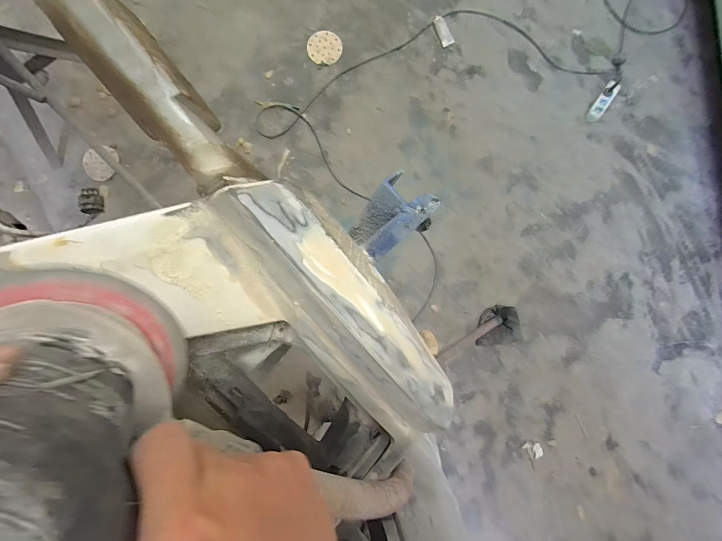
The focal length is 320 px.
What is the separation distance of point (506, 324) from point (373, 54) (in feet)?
4.015

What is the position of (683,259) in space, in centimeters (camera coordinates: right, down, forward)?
(141.7, -4.8, 139.9)

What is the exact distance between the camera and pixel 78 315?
18.1 centimetres

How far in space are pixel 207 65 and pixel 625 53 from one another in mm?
1797

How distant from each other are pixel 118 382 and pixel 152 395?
0.032 m

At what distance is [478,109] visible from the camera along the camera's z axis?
4.420ft

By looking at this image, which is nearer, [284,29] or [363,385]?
[363,385]

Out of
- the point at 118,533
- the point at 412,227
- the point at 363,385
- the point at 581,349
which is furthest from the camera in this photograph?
the point at 581,349

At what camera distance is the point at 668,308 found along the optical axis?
4.383ft

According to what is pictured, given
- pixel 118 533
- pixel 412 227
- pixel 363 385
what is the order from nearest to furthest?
pixel 118 533
pixel 363 385
pixel 412 227

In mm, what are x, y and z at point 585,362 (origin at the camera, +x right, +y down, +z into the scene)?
(901, 369, 1279)

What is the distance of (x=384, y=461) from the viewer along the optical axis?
0.396 meters

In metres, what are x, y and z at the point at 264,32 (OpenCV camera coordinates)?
(-0.408, -0.997, 1.342)

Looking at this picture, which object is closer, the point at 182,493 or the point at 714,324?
the point at 182,493

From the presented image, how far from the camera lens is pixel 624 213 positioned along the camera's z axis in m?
1.344

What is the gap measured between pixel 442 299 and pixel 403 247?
266 mm

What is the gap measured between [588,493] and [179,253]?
5.580ft

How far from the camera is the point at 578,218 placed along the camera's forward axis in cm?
135.4

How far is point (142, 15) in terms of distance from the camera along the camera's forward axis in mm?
1388

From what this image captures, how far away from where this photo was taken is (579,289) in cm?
134.7

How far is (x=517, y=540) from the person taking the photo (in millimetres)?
1252

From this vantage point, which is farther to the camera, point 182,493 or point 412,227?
point 412,227

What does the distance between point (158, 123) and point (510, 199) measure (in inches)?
54.37
